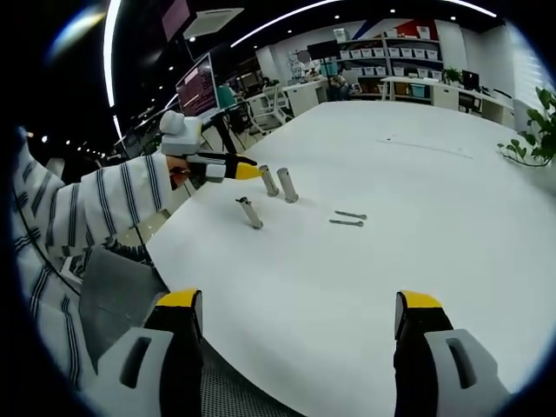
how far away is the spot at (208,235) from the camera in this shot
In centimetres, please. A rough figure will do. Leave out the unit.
35
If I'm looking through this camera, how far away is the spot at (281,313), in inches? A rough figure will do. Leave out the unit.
8
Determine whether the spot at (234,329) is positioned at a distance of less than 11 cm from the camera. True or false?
false
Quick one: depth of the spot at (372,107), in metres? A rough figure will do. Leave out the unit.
0.72
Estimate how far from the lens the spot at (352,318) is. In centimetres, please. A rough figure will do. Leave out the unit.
17
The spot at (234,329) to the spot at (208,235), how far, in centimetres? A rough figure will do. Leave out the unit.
21
